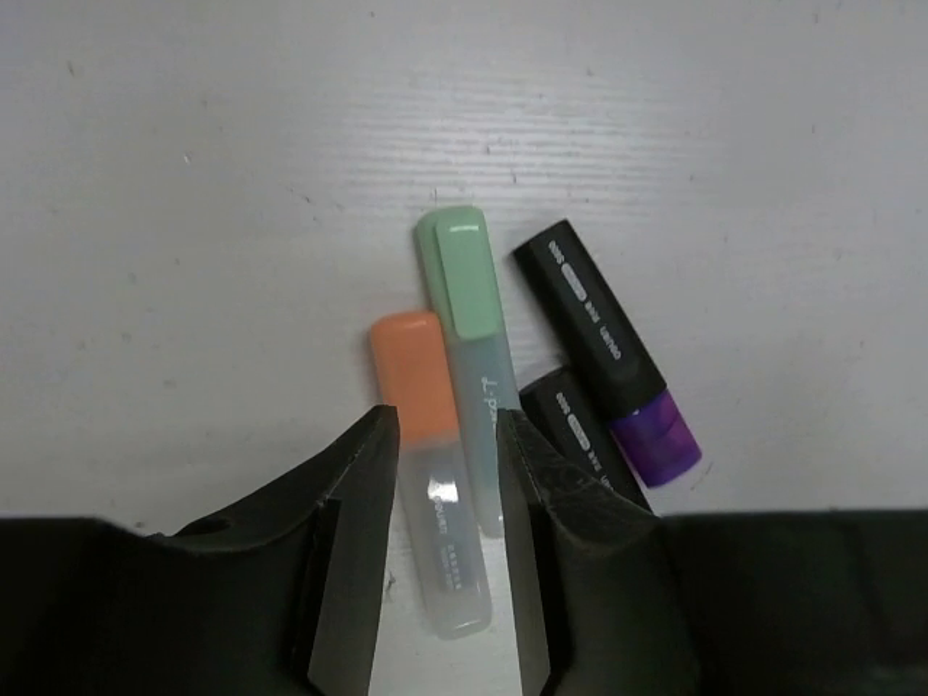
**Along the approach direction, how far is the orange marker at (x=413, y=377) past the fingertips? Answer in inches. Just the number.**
1.3

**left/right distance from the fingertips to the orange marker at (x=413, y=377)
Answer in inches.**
0.5 left

